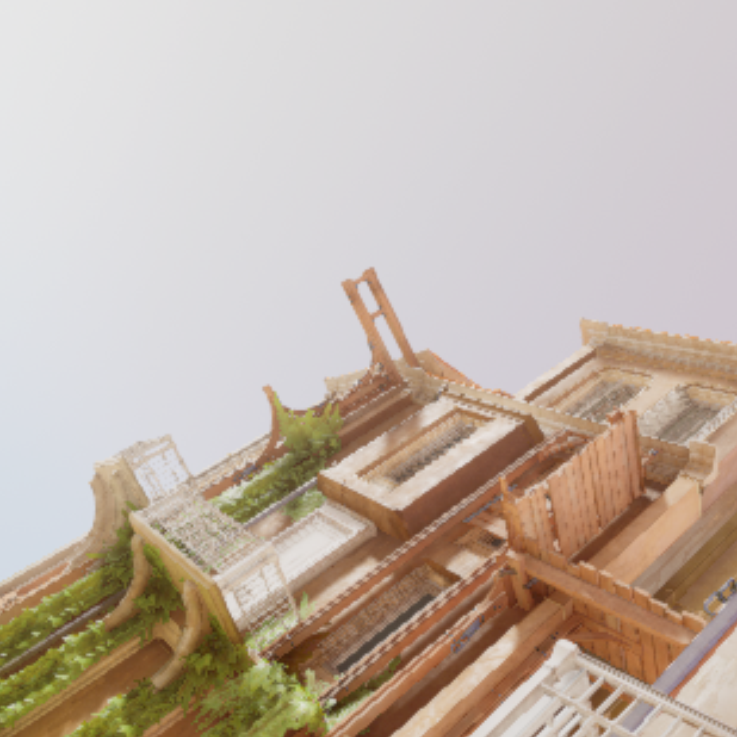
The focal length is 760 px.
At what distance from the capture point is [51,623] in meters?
14.9

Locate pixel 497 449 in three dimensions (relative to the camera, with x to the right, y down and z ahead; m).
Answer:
(2.79, 1.85, 16.22)

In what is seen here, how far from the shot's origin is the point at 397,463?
1704 cm

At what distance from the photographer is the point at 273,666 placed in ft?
38.5

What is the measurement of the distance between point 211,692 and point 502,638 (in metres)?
4.69

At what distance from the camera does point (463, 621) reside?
39.4 ft

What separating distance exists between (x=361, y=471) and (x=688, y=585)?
23.0ft

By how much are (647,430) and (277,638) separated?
29.1ft

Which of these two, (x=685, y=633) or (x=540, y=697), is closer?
(x=540, y=697)

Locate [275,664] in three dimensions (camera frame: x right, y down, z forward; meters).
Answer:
(-1.48, 4.82, 11.94)

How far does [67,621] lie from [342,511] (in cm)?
592

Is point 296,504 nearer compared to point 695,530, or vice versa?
point 695,530

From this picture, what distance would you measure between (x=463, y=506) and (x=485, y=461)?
151 cm

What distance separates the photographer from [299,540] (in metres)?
15.7

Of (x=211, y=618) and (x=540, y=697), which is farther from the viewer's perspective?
(x=211, y=618)

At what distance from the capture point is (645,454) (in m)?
14.3

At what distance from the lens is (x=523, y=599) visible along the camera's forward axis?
12.2m

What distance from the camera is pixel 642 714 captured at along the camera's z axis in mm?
5757

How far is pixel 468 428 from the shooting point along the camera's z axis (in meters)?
17.3

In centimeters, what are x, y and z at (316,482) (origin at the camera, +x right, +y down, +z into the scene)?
(-118, 275, 1743)

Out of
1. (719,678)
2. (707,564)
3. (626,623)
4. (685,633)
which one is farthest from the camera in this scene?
(707,564)

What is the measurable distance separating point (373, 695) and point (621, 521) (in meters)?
5.65

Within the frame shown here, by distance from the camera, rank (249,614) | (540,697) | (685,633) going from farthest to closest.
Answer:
1. (249,614)
2. (685,633)
3. (540,697)
